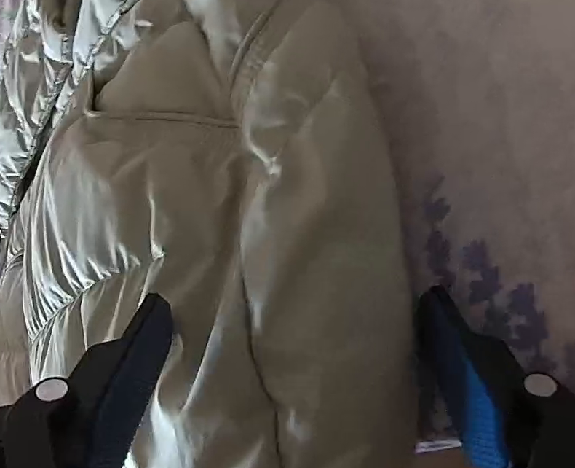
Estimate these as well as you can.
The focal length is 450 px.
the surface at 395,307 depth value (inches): 4.4
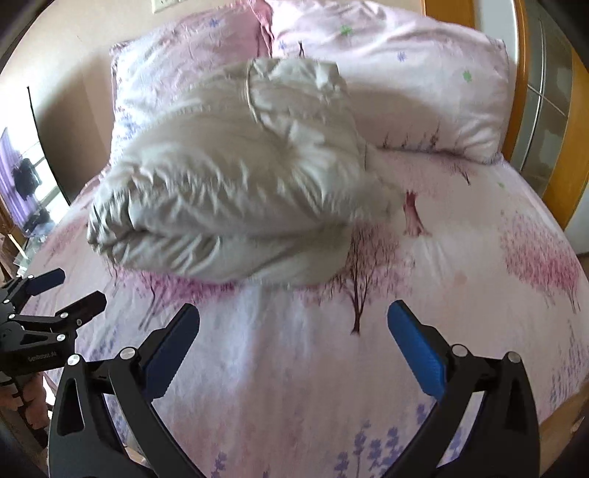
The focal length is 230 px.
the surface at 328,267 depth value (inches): 8.3
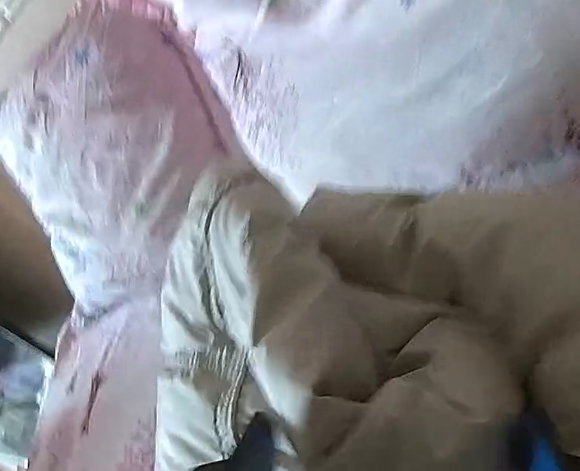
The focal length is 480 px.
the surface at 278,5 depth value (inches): 14.4
